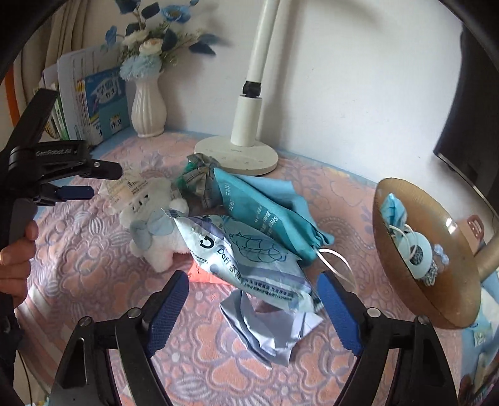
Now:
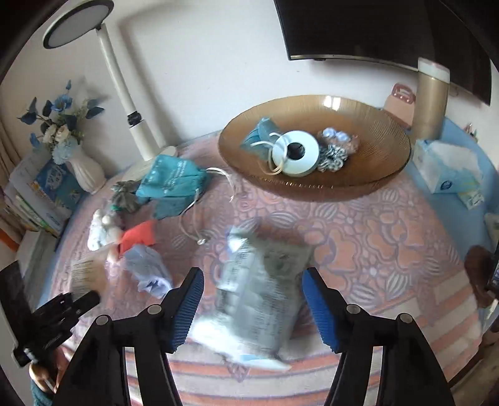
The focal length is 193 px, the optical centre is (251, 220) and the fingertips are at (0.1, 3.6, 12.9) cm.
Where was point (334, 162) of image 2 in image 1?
[430, 278]
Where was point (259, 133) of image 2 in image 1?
[395, 215]
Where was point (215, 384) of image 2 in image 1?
out of view
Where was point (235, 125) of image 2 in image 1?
[380, 189]
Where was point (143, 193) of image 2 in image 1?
[229, 191]
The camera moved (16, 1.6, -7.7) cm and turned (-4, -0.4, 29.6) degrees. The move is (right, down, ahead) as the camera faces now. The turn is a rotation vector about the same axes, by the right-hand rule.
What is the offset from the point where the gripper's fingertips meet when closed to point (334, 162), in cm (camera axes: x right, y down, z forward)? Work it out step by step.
Match in image 1: (430, 278)
Lens distortion: too large to triangulate
Depth ~ 26.6 cm
Right of the camera ~ 12.8 cm
Down from the camera ~ -8.9 cm
From the fingertips = (right, down, depth) - fingertips = (12.8, -8.9, 26.6) - (0.1, 3.6, 12.9) = (12.7, -12.5, 13.7) cm
Is that point where the fingertips would close? no
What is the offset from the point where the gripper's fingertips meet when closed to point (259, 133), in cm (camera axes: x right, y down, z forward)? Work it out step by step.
Match in image 1: (395, 215)
Lens distortion: too large to triangulate
Depth ~ 28.7 cm
Right of the camera ~ 1.3 cm
Down from the camera ~ -14.1 cm
From the fingertips = (right, down, depth) - fingertips = (1.3, -14.1, 28.7) - (0.1, 3.6, 12.9) = (1.2, -17.7, 15.8) cm
Is that point where the fingertips would close? no
